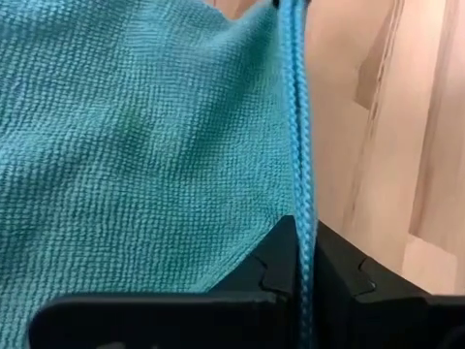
I'd like the distance from the camera to the teal towel @ (119, 145).
[A] 19.7 cm [B] 10.9 cm [C] 64.2 cm [D] 35.6 cm
[B] 10.9 cm
Which way should the end effector shift to line up with the teal towel @ (119, 145), left or right?
[A] left [B] right
[A] left
Looking at this wrist-camera photo, should the end effector go up or down to be pointed right at the teal towel @ (119, 145)?
[A] up [B] down
[A] up
